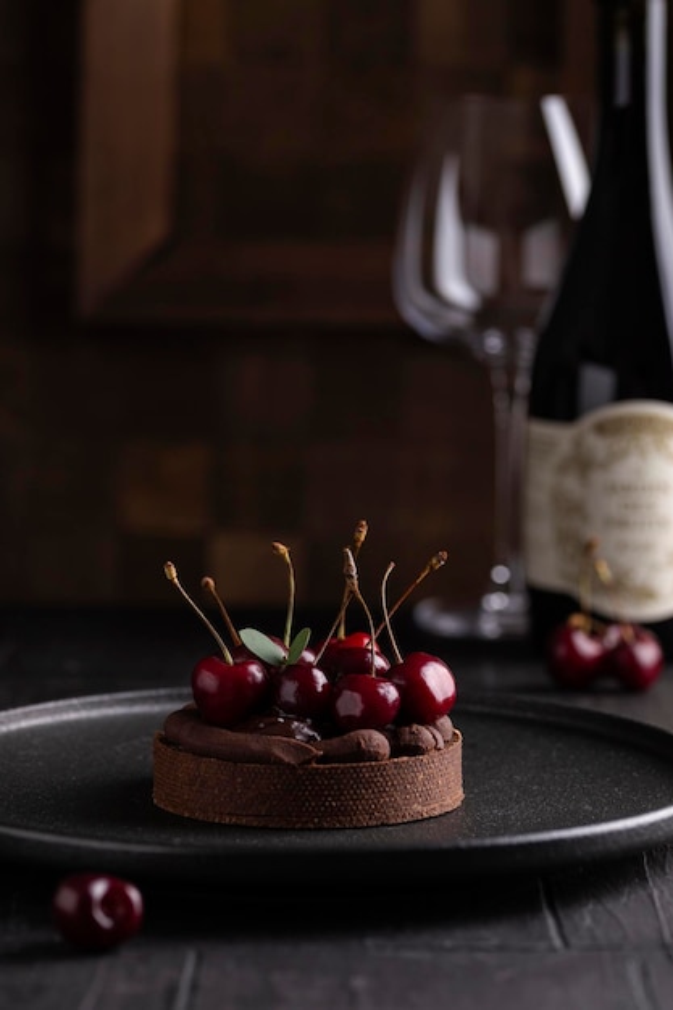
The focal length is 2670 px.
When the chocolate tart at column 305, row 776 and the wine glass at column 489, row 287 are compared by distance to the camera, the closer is the chocolate tart.
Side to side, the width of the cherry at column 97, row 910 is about 21 mm.
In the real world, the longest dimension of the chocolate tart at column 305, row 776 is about 81 mm.
